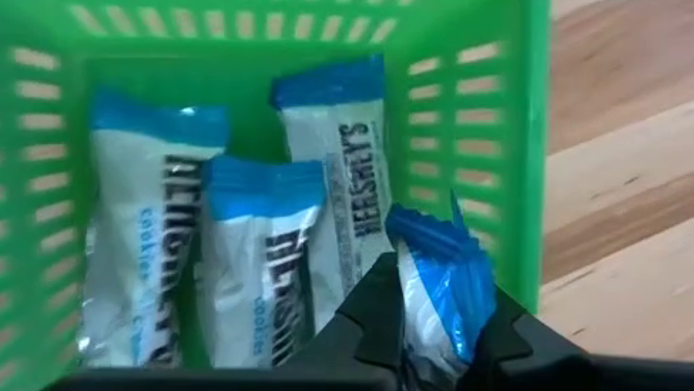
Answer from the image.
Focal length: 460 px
how far past the surface at <113, 310> is the surface at <641, 316>, depth-wise
Measure in mm. No need to be exact.

Around 63 mm deeper.

Range to the green slotted plastic basket at <522, 107>, in mm? No need to be exact.

Maybe 91 mm.

Is the surface at <488, 77> further back in the scene than the surface at <339, 149>? Reply YES or NO.

NO

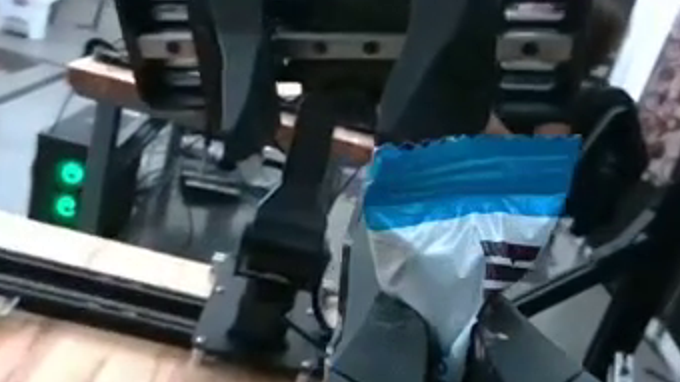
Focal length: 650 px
Range to the blue-and-white candy at <465, 237>, in mm? No need to be exact.

Maybe 94 mm.

Is the surface at <499, 23> further back in the scene than the surface at <171, 85>? Reply YES or NO.

NO

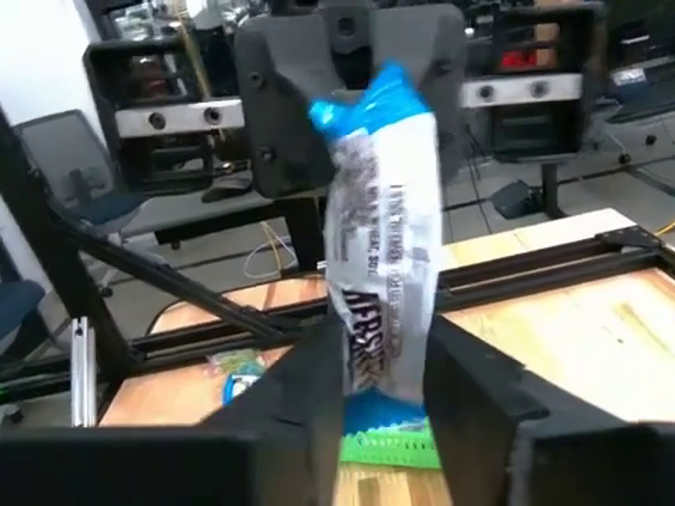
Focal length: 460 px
Range to the blue-and-white candy bar at <376, 267>, in mm? No need to be exact.

Maybe 98 mm.

Is the surface at <116, 108> further back in the scene than the surface at <144, 398>? Reply YES or NO.

NO

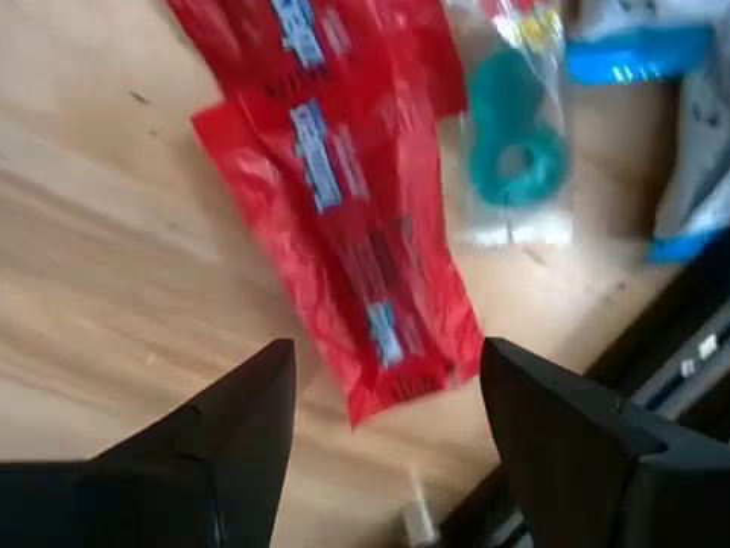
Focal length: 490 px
Range to the surface at <342, 73>, in mm? No need to be exact.

Maybe 112 mm.

Is the surface at <510, 379> further back in the scene than the surface at <323, 497>? Reply YES or NO.

NO

